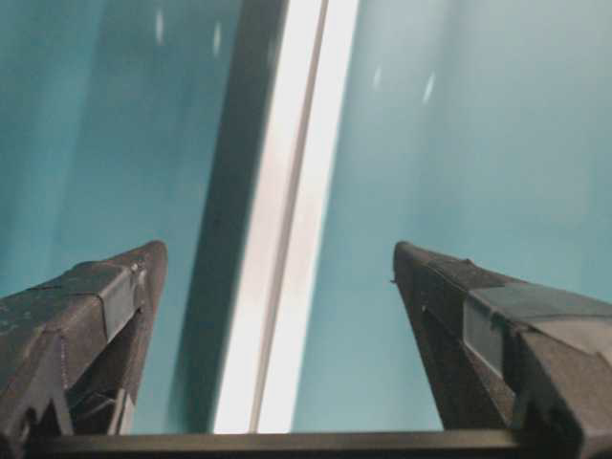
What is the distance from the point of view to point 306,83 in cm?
30.4

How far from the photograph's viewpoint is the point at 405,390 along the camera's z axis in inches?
12.13

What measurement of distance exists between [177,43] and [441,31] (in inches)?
5.66

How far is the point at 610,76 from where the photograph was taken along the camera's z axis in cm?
34.8

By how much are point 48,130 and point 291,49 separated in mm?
127

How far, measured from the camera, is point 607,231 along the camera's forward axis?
1.105ft

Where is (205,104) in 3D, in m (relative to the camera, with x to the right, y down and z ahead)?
(-0.046, -0.062, 0.310)

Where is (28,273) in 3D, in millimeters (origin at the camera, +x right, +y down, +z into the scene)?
(-127, 23, 288)

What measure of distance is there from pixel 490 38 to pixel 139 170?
0.675 ft

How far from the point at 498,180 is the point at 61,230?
228mm

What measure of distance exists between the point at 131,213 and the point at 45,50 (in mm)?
94

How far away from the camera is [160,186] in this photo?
30.2 cm

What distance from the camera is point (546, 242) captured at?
0.331 meters

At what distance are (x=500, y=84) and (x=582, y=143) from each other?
0.058 meters

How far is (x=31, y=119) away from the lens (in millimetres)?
298

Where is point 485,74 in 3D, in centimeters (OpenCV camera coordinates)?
(10.5, -8.4, 33.7)

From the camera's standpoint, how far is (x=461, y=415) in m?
0.126

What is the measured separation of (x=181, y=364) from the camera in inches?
11.52
